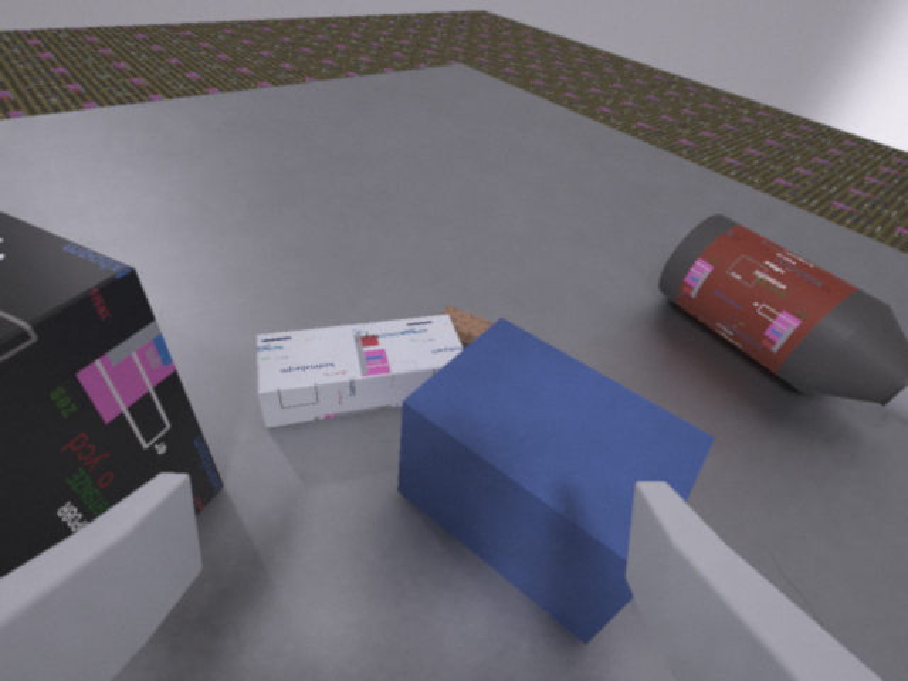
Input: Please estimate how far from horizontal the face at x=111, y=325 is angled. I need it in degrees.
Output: 90
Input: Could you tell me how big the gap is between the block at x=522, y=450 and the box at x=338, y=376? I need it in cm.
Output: 1
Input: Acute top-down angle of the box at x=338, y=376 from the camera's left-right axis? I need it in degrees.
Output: 16
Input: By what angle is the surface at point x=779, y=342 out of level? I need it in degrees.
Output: 89
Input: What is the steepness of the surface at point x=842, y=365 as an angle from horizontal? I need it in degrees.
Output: 78
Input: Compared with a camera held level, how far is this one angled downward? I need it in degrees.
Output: 43
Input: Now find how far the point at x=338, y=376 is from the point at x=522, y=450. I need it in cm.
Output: 10
